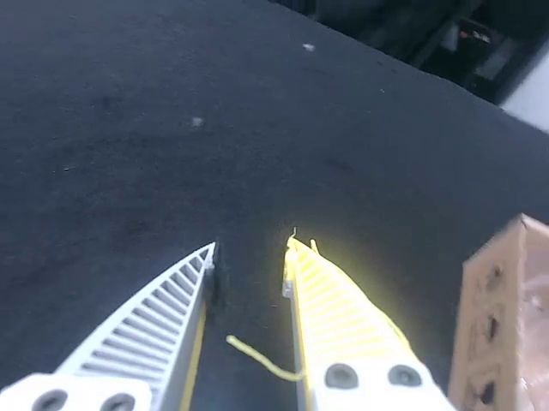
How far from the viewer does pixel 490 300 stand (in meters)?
0.200

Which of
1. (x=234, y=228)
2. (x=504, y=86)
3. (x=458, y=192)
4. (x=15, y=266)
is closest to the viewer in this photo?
(x=15, y=266)

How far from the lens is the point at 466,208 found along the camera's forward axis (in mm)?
278

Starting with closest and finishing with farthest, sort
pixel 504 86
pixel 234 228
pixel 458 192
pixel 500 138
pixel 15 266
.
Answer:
pixel 15 266, pixel 234 228, pixel 458 192, pixel 500 138, pixel 504 86

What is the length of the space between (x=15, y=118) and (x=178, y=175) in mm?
103

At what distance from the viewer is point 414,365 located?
80 mm

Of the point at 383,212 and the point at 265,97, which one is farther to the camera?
the point at 265,97

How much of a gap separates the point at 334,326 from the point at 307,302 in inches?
0.45

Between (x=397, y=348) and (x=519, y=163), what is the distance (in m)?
0.313

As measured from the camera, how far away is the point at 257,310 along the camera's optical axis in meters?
0.195

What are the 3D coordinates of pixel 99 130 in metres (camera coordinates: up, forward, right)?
(0.043, 0.243, -0.103)

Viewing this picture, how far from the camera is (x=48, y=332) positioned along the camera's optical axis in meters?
0.167

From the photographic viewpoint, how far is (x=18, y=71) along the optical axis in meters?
0.261

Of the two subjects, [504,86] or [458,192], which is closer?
[458,192]

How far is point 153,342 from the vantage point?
0.088 m

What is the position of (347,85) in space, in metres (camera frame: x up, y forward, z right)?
(0.101, 0.343, 0.073)

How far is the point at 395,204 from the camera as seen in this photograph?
0.870 feet

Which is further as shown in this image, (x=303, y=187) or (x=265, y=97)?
(x=265, y=97)

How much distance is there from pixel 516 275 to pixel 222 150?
178 mm

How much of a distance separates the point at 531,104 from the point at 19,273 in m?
1.525

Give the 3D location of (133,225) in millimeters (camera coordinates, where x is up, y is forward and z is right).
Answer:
(-13, 207, -70)

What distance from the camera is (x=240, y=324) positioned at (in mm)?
188

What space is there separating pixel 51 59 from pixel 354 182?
23.0 cm
